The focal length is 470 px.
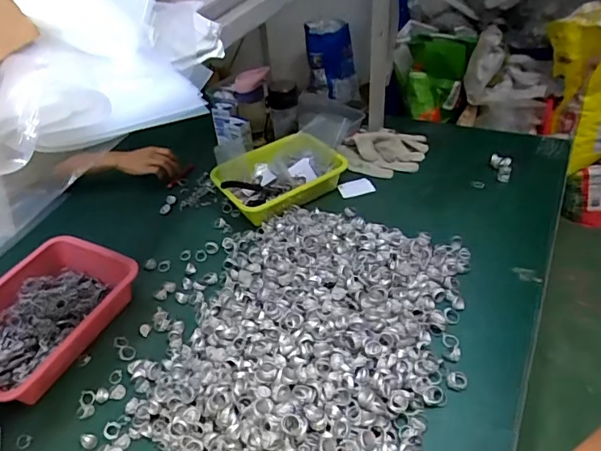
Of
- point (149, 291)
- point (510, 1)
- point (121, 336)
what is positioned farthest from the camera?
point (510, 1)

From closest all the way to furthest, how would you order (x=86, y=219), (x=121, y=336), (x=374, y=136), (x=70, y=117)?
(x=70, y=117) → (x=121, y=336) → (x=86, y=219) → (x=374, y=136)

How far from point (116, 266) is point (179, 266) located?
13.3 centimetres

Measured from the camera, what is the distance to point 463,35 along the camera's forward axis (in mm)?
2154

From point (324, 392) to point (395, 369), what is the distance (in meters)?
0.121

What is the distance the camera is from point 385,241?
873 mm

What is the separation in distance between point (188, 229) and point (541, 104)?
1589 millimetres

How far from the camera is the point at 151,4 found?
1.617 ft

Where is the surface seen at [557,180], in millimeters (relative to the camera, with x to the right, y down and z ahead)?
(559, -98, 1071)

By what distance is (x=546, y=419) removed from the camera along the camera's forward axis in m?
1.416

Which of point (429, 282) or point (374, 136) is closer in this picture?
point (429, 282)

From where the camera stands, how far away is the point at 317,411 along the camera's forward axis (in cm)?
61.3

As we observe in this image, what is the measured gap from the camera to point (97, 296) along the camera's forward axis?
0.857m

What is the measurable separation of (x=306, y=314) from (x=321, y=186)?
0.384 metres

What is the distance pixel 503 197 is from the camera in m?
1.049

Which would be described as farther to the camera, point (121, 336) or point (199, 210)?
point (199, 210)

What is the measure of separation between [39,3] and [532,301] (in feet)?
2.801

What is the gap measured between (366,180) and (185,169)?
440 mm

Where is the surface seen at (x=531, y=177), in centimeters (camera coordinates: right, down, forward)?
(50.8, -10.4, 108.1)

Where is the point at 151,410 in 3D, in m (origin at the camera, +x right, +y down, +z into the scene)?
(-0.218, 0.270, 0.679)

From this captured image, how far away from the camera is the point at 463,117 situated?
2097 millimetres

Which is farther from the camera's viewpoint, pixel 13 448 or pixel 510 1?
pixel 510 1

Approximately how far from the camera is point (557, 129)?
187.9 cm
